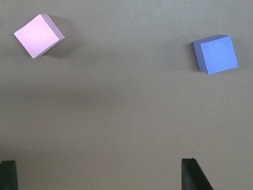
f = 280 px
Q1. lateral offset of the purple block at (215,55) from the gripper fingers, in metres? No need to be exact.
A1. 0.19 metres right or so.

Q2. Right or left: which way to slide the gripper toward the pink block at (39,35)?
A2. Left, judging by the image.

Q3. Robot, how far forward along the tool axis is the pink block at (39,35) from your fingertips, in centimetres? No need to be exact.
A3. It's 37 centimetres.

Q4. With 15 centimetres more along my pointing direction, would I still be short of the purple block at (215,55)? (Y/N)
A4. Y

